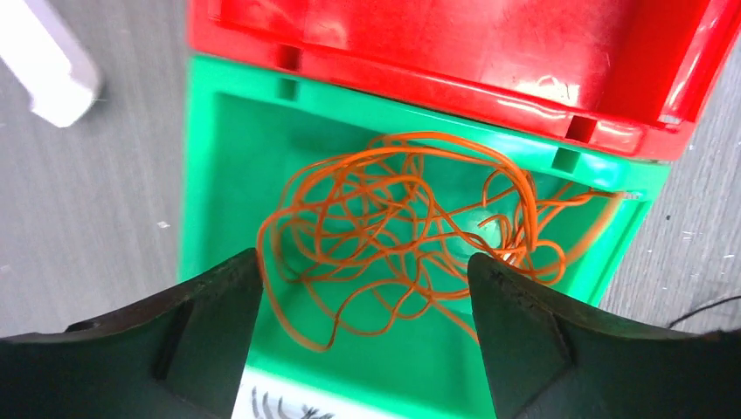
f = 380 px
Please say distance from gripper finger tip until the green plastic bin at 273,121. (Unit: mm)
77 millimetres

